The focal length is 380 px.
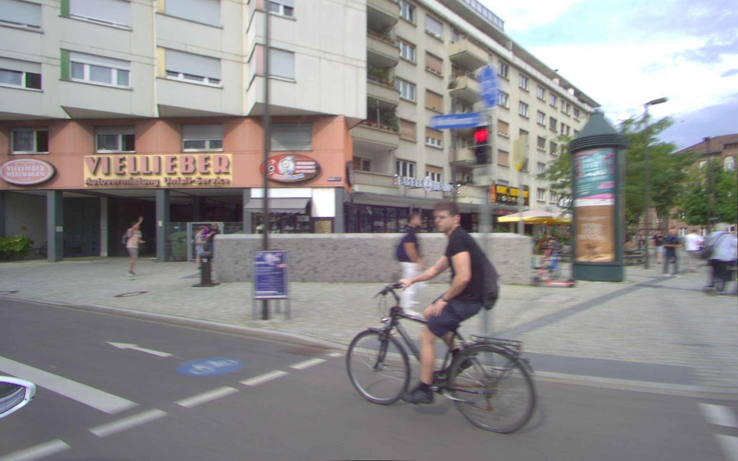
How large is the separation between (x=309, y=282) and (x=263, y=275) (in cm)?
432

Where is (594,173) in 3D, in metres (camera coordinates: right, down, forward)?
(7.03, -1.94, 11.78)

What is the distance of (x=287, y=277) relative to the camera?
705 cm

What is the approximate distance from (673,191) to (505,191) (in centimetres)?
1157

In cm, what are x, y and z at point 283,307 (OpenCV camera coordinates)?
(-185, 145, 815)

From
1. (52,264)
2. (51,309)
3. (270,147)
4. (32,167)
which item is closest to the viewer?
(270,147)

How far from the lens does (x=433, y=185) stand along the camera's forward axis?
26.1m

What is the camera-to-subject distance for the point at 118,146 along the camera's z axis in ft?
71.3

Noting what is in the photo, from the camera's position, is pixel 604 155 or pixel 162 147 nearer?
pixel 604 155

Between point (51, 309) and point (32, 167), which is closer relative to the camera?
point (51, 309)

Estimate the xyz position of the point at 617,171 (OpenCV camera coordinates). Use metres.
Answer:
(7.61, -1.96, 11.59)

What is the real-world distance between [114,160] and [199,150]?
14.2ft

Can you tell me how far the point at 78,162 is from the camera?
62.4ft

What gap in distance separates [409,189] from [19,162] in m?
22.1

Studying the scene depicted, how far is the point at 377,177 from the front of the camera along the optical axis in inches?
938

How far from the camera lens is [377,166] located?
26.9 m

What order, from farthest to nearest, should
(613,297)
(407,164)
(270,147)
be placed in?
(407,164) → (613,297) → (270,147)

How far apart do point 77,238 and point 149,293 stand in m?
17.8

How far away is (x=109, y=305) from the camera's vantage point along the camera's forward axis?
28.1ft

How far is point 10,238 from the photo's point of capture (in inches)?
762

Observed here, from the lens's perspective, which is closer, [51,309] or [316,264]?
[51,309]

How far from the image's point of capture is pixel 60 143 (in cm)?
1905

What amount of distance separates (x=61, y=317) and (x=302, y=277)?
18.4 ft
